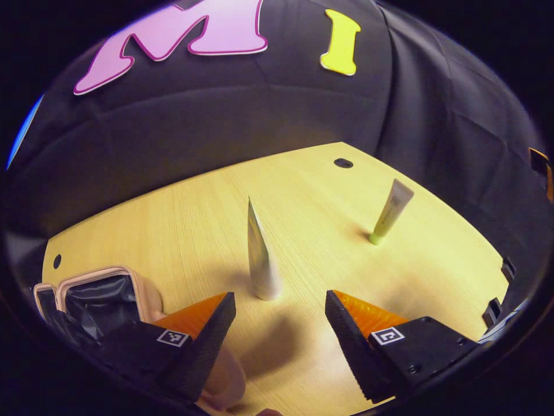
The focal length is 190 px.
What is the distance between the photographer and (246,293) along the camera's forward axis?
21.9cm

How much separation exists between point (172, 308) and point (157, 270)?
7.7 cm

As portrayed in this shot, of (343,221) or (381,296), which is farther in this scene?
(343,221)

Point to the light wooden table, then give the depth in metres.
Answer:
(186,225), 0.306 metres

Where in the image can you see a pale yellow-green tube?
[392, 211]

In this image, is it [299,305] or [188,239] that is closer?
[299,305]

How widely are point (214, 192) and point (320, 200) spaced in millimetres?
220

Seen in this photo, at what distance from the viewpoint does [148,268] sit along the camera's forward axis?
0.764 ft

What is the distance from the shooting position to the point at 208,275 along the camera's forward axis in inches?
9.34

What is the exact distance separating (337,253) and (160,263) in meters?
0.287

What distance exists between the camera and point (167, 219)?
1.030ft

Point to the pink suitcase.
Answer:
(109,289)

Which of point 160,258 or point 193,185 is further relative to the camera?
point 193,185

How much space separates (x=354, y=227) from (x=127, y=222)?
45.9cm

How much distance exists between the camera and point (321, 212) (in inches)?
13.38

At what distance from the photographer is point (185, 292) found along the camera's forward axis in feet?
0.697

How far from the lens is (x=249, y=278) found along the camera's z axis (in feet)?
0.779

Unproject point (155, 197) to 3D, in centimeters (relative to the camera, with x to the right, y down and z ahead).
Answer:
(-27.8, -2.9, 35.6)

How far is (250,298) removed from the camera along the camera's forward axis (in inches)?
8.39

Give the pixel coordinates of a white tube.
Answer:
[262, 259]

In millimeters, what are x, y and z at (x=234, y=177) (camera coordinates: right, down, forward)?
(-99, -81, 412)
